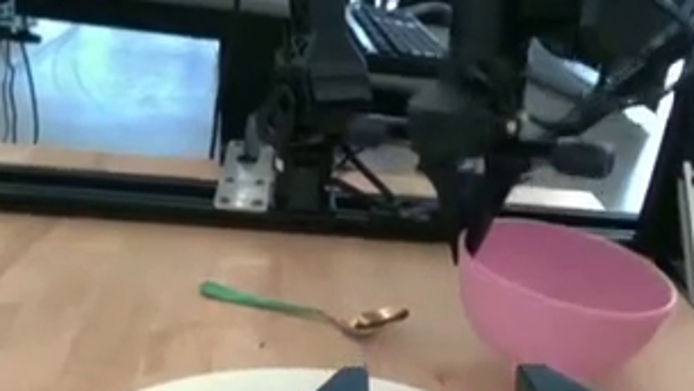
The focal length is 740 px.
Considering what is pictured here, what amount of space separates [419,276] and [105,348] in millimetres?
277

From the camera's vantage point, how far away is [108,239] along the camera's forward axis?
653mm

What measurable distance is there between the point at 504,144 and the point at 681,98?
30.4cm

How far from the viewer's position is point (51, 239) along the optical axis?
0.641 meters

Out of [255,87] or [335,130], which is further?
[255,87]

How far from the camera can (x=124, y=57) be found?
170.86 inches

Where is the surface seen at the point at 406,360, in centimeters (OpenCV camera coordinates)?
(4.3, 12.0, 52.9)

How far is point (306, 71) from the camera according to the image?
659 millimetres

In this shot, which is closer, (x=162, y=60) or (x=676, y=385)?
(x=676, y=385)

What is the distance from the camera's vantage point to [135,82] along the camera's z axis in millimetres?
3915

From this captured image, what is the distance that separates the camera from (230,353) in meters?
0.513

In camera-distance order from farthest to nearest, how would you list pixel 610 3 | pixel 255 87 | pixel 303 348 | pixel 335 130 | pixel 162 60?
pixel 162 60 > pixel 255 87 > pixel 335 130 > pixel 303 348 > pixel 610 3

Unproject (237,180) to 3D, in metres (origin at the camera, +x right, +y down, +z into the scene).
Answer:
(-0.108, -0.013, 0.740)

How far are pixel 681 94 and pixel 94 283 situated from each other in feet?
1.778

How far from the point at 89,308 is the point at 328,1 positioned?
1.066 ft

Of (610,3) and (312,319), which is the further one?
(312,319)

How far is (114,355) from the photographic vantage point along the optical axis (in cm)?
49.7

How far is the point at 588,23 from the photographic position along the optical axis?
0.425 m

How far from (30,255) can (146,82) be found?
347.7 centimetres

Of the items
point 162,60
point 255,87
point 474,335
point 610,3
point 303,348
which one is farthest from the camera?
point 162,60

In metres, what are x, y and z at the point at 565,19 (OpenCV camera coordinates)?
(0.128, -0.103, 0.438)

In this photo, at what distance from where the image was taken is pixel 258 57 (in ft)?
3.392

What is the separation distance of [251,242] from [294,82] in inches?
5.85
